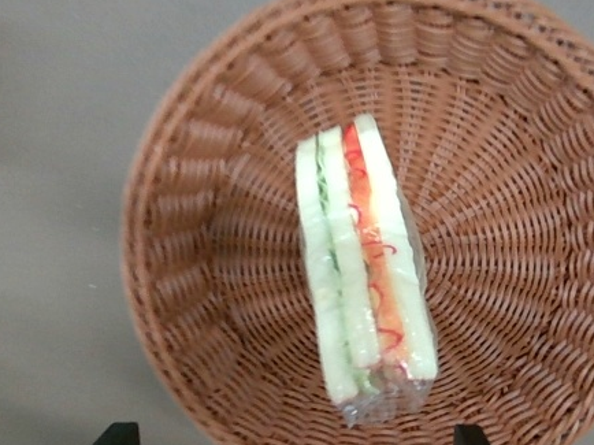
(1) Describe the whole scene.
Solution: A wrapped sandwich with white bread and layers of green and orange-red filling lies in a round, reddish-brown wicker basket. The basket sits on a plain grey surface and is partly cut off by the edges of the photo. Two dark tips, probably the gripper's fingers, show at the bottom edge.
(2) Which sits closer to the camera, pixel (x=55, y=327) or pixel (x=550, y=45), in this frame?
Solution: Pixel (x=550, y=45)
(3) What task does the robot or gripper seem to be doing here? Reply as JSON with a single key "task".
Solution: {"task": "picking up an item from a container or placing it there"}
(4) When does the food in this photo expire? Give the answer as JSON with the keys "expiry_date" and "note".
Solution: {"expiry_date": null, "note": "The photo doesn't show an expiry date, so I can't tell."}
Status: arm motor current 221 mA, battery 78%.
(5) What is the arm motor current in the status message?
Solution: The arm motor current is 221 mA.
